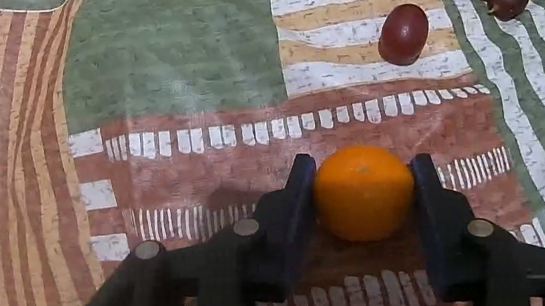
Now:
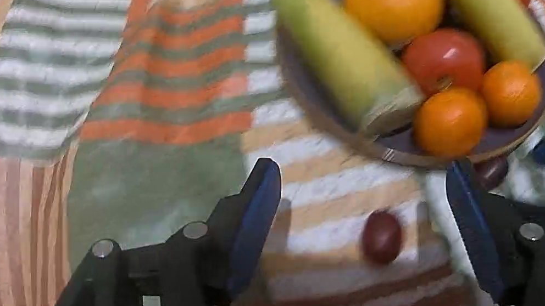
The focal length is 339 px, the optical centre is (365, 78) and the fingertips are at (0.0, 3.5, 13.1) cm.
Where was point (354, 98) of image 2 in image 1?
out of view
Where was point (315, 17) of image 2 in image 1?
out of view
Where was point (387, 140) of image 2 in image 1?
out of view
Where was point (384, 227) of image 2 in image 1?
[407, 19]
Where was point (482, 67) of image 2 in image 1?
out of view
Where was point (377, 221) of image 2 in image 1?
[400, 13]
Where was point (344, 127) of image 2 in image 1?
out of view
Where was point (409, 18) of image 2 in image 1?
out of view
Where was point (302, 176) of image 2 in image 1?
out of view
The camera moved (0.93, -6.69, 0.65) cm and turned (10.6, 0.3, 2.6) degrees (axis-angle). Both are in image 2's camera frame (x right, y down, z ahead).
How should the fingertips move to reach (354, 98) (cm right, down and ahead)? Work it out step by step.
Same point in image 1: out of view, so can't triangulate
Estimated depth ~ 15.8 cm
Right of the camera = (x - centre x) * depth / focal length = (354 - 365) * 15.8 / 339 = -0.5 cm
Down from the camera = (y - centre y) * depth / focal length = (98 - 78) * 15.8 / 339 = 0.9 cm
Offset = (right, down, depth) - fingertips = (-0.5, 0.9, 15.8) - (0.0, 3.5, 13.1) = (-0.5, -2.6, 2.7) cm
Between the fingers? no
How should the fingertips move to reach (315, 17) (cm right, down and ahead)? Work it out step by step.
Same point in image 1: out of view, so can't triangulate
Estimated depth ~ 18.5 cm
Right of the camera = (x - centre x) * depth / focal length = (315 - 365) * 18.5 / 339 = -2.7 cm
Down from the camera = (y - centre y) * depth / focal length = (17 - 78) * 18.5 / 339 = -3.3 cm
Offset = (right, down, depth) - fingertips = (-2.7, -3.3, 18.5) - (0.0, 3.5, 13.1) = (-2.7, -6.8, 5.4) cm
Between the fingers? no
